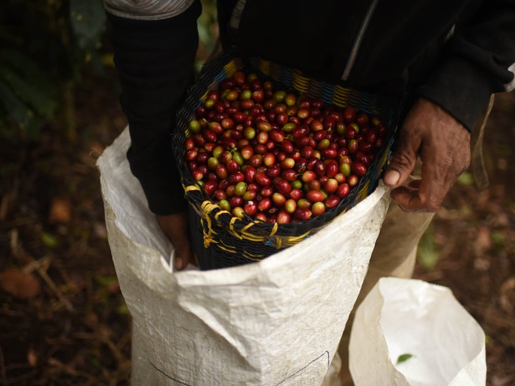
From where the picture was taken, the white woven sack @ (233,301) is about 85.1 cm away.
